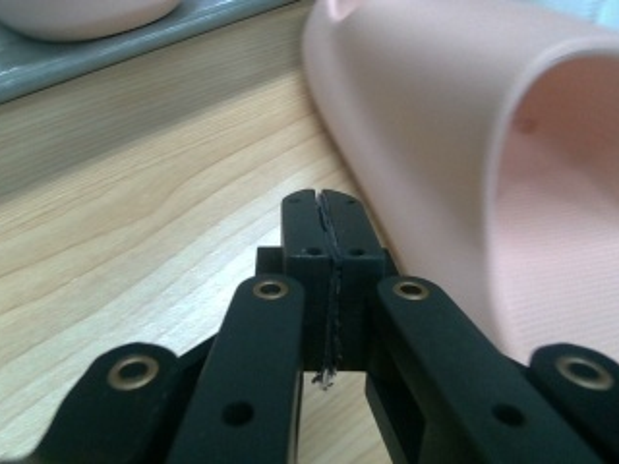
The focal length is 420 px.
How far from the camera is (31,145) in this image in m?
0.156

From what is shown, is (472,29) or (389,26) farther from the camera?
(389,26)

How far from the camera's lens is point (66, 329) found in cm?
12.8

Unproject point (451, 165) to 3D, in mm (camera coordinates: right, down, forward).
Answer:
(43, -20, 130)

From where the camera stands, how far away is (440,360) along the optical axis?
0.060 meters

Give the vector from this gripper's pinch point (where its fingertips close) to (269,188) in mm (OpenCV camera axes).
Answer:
(-16, -13, 62)

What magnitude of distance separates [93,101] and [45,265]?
0.248 ft

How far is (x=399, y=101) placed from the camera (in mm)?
145

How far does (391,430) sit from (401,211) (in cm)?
9.4

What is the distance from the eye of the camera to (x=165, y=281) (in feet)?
0.467

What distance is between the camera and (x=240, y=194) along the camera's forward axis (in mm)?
166

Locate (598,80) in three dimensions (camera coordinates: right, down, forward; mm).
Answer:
(97, -51, 145)

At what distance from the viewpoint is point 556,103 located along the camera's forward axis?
0.175 meters

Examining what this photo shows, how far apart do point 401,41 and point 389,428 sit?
12.4 centimetres

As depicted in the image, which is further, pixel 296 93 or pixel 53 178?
pixel 296 93

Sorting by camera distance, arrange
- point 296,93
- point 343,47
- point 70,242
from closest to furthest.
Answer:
point 70,242
point 343,47
point 296,93

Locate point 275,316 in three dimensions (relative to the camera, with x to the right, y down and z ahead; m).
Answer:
(-0.006, 0.014, 0.068)

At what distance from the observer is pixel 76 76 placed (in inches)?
6.95

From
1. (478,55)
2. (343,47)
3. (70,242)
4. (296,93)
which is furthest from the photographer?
(296,93)

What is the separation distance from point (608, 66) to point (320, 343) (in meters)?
0.125

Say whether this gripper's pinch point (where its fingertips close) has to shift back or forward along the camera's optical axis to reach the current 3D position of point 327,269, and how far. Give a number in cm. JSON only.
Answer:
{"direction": "back", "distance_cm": 2.8}

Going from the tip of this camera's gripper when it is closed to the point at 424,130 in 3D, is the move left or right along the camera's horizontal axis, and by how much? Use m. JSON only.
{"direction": "right", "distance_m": 0.037}

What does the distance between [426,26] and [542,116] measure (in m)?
0.079

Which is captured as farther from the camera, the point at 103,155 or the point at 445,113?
the point at 103,155

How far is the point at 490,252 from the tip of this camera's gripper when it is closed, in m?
0.061

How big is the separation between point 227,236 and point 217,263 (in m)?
0.012

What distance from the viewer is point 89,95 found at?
0.173 metres
